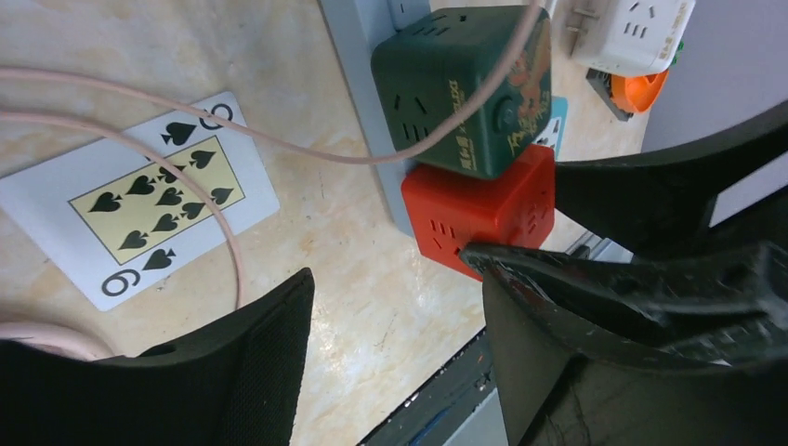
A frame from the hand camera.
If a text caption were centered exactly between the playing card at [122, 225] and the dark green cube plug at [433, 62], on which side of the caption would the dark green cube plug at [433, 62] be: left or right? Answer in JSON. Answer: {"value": "right"}
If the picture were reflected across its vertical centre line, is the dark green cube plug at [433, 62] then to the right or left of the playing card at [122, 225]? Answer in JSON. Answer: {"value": "left"}
